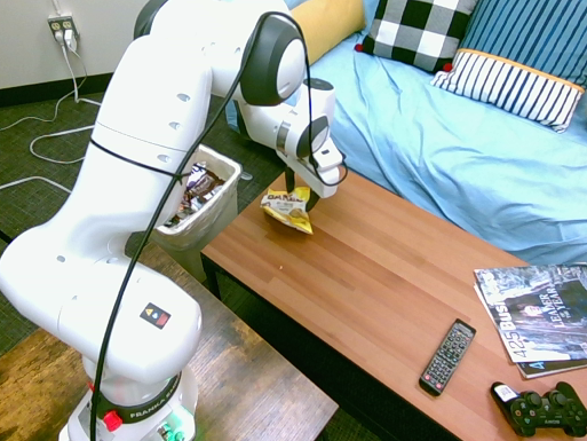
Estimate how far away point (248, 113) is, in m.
0.866
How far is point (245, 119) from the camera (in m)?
0.891
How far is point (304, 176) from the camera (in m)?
1.062
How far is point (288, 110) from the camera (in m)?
0.894
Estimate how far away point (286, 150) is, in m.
0.899
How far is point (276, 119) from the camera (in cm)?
88.5
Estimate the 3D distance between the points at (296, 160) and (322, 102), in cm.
20.6
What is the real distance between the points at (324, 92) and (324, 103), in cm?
2.3
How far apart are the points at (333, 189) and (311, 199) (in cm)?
8.2
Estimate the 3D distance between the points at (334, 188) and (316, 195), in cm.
6.5
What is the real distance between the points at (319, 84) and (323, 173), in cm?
19.7
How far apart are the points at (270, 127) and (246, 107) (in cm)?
7.7
